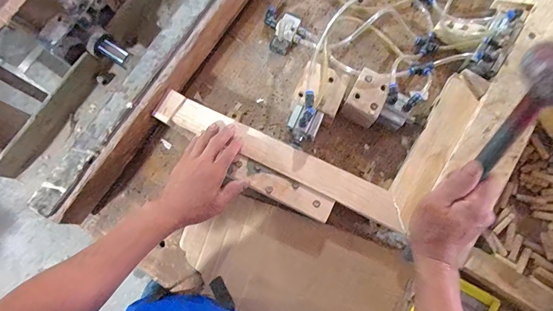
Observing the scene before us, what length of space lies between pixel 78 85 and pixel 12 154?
6.84 inches

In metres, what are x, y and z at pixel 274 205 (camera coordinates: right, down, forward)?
(-0.003, 0.091, 0.633)

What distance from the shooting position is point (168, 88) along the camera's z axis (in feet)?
2.03

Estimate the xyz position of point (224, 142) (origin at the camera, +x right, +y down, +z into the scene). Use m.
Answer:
(-0.087, -0.022, 0.587)

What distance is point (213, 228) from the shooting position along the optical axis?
62.6 centimetres

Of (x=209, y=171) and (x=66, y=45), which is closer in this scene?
(x=209, y=171)

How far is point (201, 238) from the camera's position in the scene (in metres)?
0.63

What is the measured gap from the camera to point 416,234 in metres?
0.42

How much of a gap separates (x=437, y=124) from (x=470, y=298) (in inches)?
12.06

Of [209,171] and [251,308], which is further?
[251,308]

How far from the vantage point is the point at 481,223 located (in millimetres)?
406

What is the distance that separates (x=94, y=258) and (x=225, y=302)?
0.20m

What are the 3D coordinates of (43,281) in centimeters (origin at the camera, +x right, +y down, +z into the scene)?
(-27.2, 14.7, 40.9)

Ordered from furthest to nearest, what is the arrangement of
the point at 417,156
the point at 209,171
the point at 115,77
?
the point at 115,77 → the point at 417,156 → the point at 209,171

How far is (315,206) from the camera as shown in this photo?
23.57 inches

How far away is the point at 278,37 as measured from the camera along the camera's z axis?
25.88 inches

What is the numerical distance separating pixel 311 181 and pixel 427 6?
0.44 meters

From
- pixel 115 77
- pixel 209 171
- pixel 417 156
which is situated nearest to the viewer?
pixel 209 171

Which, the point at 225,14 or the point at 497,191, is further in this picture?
the point at 225,14

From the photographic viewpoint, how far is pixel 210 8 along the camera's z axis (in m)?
0.62

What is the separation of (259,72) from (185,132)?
185 millimetres

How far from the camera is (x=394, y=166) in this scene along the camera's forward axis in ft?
2.15

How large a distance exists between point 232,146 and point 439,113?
371 millimetres
